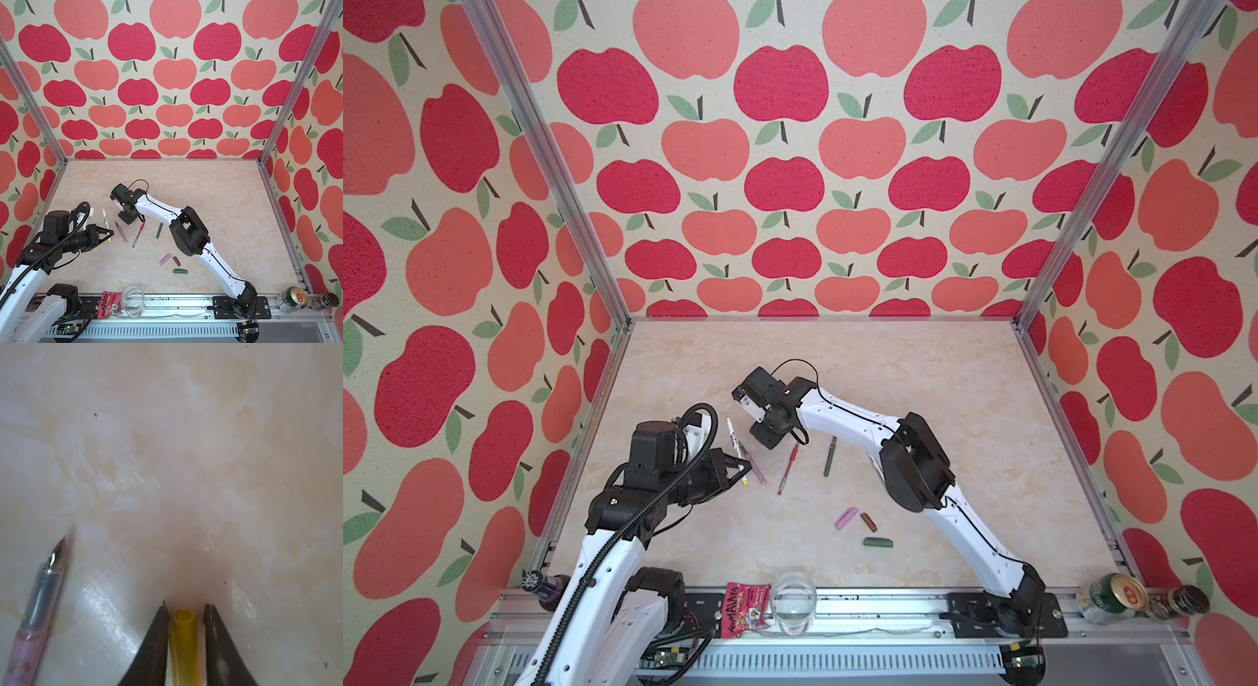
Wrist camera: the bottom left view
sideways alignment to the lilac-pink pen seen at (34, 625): left by 68 millimeters
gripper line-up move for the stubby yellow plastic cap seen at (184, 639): left by 0 millimeters, then down by 7 millimeters
